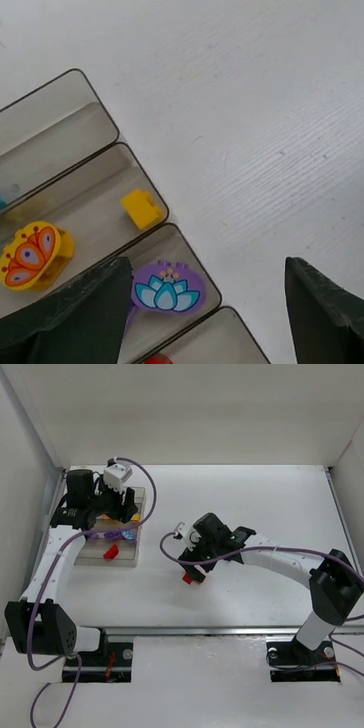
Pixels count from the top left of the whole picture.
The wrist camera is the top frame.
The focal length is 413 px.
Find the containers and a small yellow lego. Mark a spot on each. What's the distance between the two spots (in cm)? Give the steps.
Containers: pixel (228, 325), depth ≈ 36.7 cm
Small yellow lego: pixel (141, 210), depth ≈ 34.8 cm
Gap in the image plane ≈ 12.7 cm
Depth gap = 36.7 − 34.8 = 1.9 cm
Total distance = √(gap in the image plane² + depth gap²) = √(12.7² + 1.9²) = 12.8 cm
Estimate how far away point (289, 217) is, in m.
0.384
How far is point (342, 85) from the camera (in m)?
0.405
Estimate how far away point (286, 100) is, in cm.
40.3
